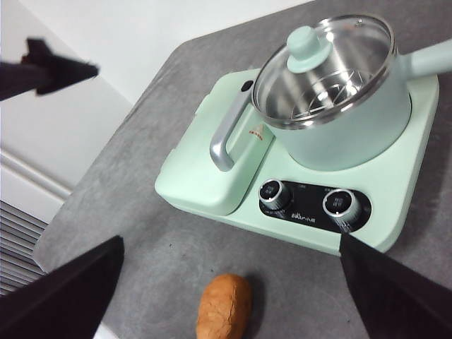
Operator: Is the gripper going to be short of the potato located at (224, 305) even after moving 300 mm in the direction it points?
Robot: no
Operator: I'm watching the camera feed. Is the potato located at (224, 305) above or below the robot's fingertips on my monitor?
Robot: The potato located at (224, 305) appears below the robot's fingertips in the picture.
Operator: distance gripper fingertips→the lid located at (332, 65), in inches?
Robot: The fingertips are 11 in from the lid located at (332, 65).
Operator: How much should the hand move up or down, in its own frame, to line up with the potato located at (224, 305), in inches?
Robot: The up/down move of the end effector in its own frame that lines it up with the potato located at (224, 305) is 8 in down.
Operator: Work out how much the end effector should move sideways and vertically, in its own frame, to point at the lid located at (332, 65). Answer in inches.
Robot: The sideways and vertical offset from the gripper's axis to the lid located at (332, 65) is 4 in right and 2 in up.
